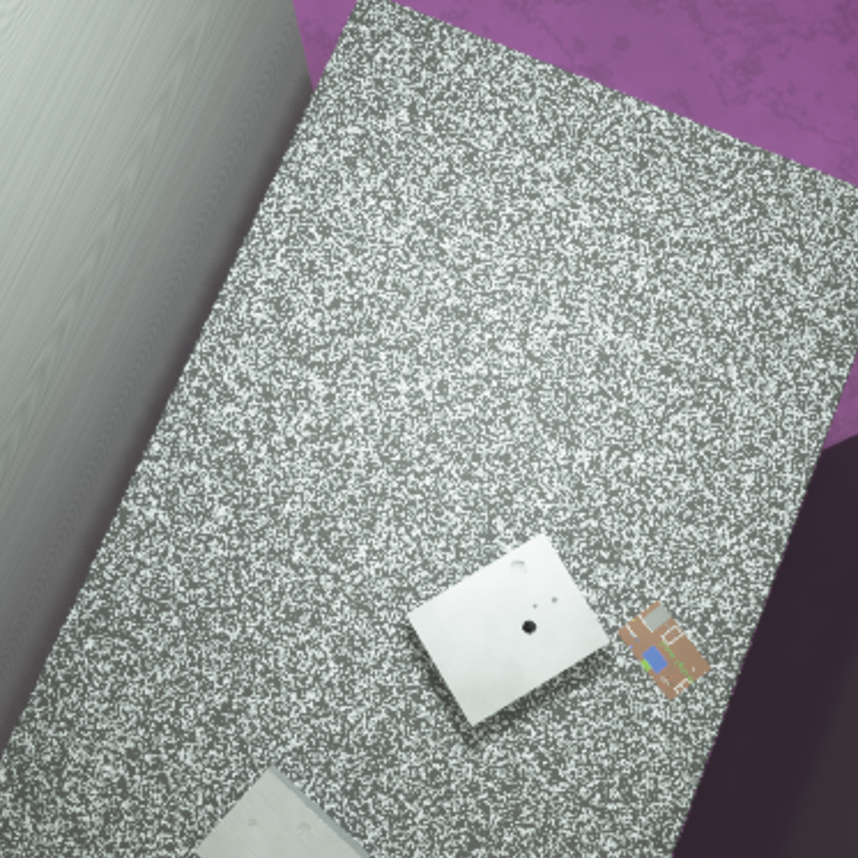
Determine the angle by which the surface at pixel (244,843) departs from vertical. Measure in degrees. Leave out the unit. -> 90
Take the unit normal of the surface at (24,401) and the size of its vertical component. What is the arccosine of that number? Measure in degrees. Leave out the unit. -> 90
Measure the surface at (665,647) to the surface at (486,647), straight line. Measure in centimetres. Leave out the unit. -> 18.5
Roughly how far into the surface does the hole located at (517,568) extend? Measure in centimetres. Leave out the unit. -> 0.8
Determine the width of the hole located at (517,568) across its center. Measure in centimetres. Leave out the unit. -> 1.6
